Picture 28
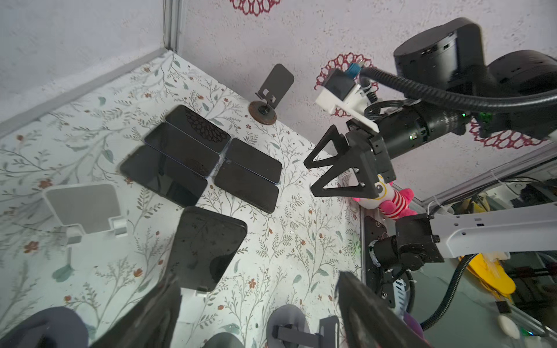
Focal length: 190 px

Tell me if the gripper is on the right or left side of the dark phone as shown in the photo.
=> right
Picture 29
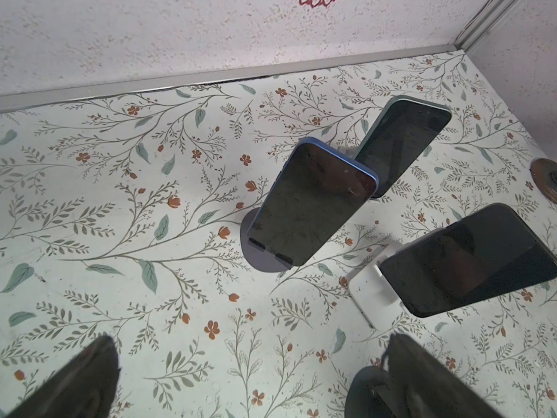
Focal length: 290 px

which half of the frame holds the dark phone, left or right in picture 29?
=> right
